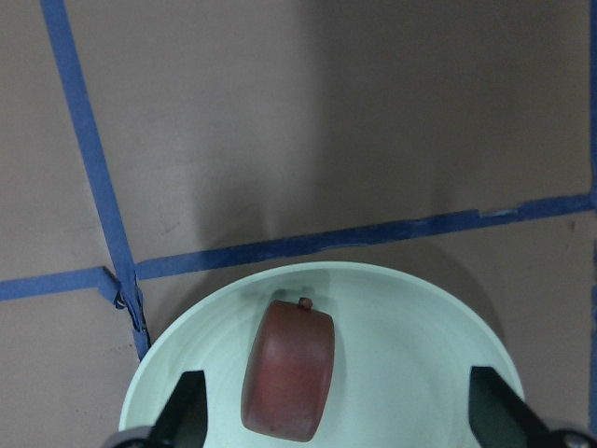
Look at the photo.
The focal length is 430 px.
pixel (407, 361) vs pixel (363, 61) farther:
Pixel (407, 361)
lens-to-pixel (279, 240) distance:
8.3 inches
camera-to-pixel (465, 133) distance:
8.0 inches
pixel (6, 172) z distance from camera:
7.7 inches
